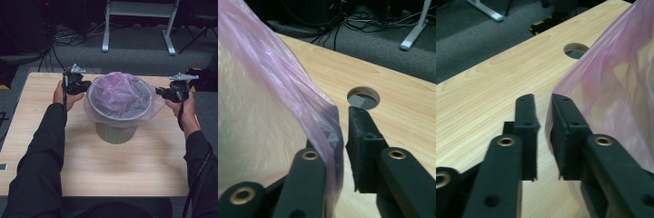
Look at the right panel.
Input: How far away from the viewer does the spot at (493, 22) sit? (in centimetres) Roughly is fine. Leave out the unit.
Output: 163
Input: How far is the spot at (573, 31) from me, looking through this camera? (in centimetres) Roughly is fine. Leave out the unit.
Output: 41
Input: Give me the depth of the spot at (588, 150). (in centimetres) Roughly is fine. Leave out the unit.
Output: 7
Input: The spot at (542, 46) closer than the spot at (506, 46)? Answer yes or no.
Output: Yes
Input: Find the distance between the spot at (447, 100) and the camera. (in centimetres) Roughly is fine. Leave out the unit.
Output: 27
